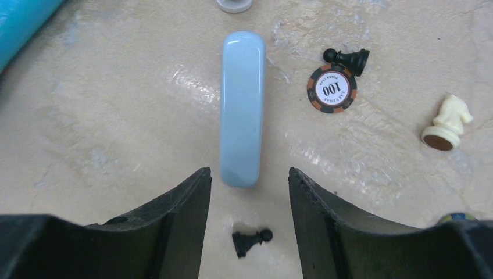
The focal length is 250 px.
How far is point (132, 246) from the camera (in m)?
0.056
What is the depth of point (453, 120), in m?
0.191
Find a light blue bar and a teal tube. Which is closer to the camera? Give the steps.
Light blue bar: pixel (243, 46), depth ≈ 15.4 cm
Teal tube: pixel (24, 14), depth ≈ 18.8 cm
Depths: 15.4 < 18.8
Closer: light blue bar
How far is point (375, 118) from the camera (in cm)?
20.7
